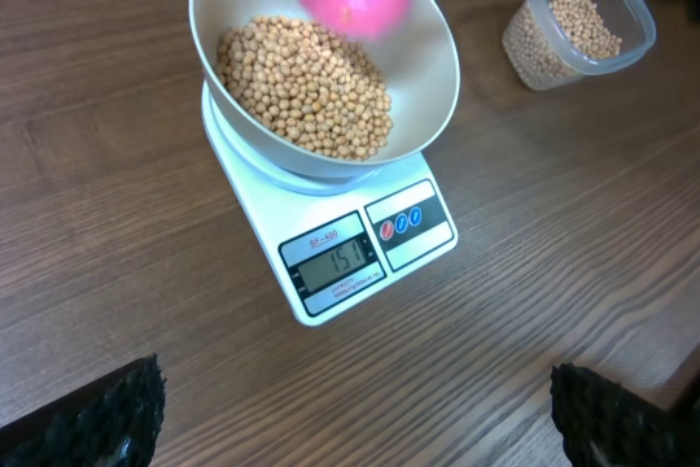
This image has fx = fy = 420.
Report the distance the white bowl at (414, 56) lies ahead of the fingertips along the gripper's heading. Approximately 26.1 centimetres.
Report the distance the scale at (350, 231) lies ahead of the fingertips along the gripper's heading. Approximately 20.6 centimetres.
sideways move needed to align with the white bowl? I'd say 3.4 centimetres to the right.
The scale — left of the gripper or not? yes
